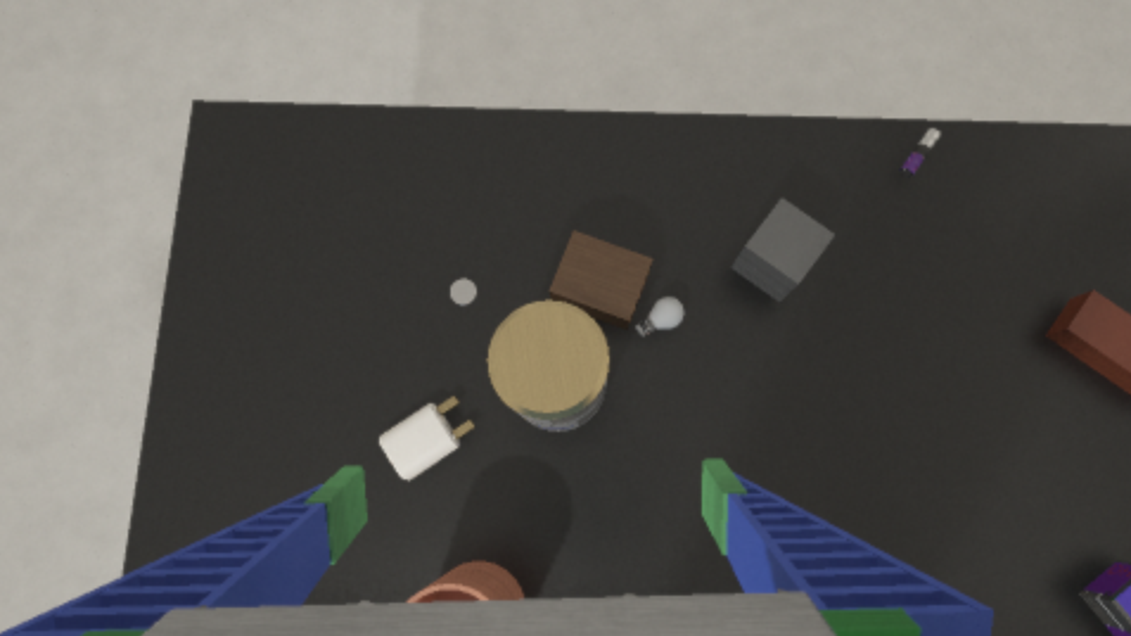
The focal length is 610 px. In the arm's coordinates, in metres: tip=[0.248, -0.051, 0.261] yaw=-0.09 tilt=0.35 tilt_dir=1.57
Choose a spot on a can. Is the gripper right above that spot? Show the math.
Can: pixel (551, 364)
Where the gripper would land: (574, 478)
Offset right in the image ≈ -0.009 m
Offset up in the image ≈ 0.069 m
Image right, in the arm's axes = (cos(yaw), sin(yaw)) = (cos(-0.09), sin(-0.09)) = (0.996, -0.090)
Image up, in the arm's axes = (-sin(yaw), cos(yaw)) = (0.090, 0.996)
Move = offset right × image right + offset up × image up = -0.009 × (0.996, -0.090) + 0.069 × (0.090, 0.996) = (-0.003, 0.070) m
Goal = tip + move = (0.248, -0.051) + (-0.003, 0.070) = (0.245, 0.019) m
Distance to move = √((-0.003)² + 0.070²) = 0.070 m
Lined up (within 0.02 m)? 0.070 ≥ 0.02, so no
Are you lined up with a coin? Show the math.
Coin: pixel (463, 293)
Where the gripper would land: (574, 478)
Offset right in the image ≈ -0.086 m
Offset up in the image ≈ 0.148 m
Image right, in the arm's axes = (cos(yaw), sin(yaw)) = (cos(-0.09), sin(-0.09)) = (0.996, -0.090)
Image up, in the arm's axes = (-sin(yaw), cos(yaw)) = (0.090, 0.996)
Move = offset right × image right + offset up × image up = -0.086 × (0.996, -0.090) + 0.148 × (0.090, 0.996) = (-0.072, 0.155) m
Goal = tip + move = (0.248, -0.051) + (-0.072, 0.155) = (0.176, 0.104) m
Distance to move = √((-0.072)² + 0.155²) = 0.171 m
Lined up (within 0.02 m)? 0.171 ≥ 0.02, so no
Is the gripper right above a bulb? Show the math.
Bulb: pixel (662, 316)
Where the gripper would land: (574, 478)
Offset right in the image ≈ 0.070 m
Offset up in the image ≈ 0.120 m
Image right, in the arm's axes = (cos(yaw), sin(yaw)) = (cos(-0.09), sin(-0.09)) = (0.996, -0.090)
Image up, in the arm's axes = (-sin(yaw), cos(yaw)) = (0.090, 0.996)
Move = offset right × image right + offset up × image up = 0.070 × (0.996, -0.090) + 0.120 × (0.090, 0.996) = (0.081, 0.113) m
Goal = tip + move = (0.248, -0.051) + (0.081, 0.113) = (0.329, 0.062) m
Distance to move = √(0.081² + 0.113²) = 0.139 m
Lined up (within 0.02 m)? 0.139 ≥ 0.02, so no
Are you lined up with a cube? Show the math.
Cube: pixel (783, 250)
Where the gripper would land: (574, 478)
Offset right in the image ≈ 0.156 m
Offset up in the image ≈ 0.162 m
Image right, in the arm's axes = (cos(yaw), sin(yaw)) = (cos(-0.09), sin(-0.09)) = (0.996, -0.090)
Image up, in the arm's axes = (-sin(yaw), cos(yaw)) = (0.090, 0.996)
Move = offset right × image right + offset up × image up = 0.156 × (0.996, -0.090) + 0.162 × (0.090, 0.996) = (0.170, 0.147) m
Goal = tip + move = (0.248, -0.051) + (0.170, 0.147) = (0.418, 0.096) m
Distance to move = √(0.170² + 0.147²) = 0.225 m
Lined up (within 0.02 m)? 0.225 ≥ 0.02, so no
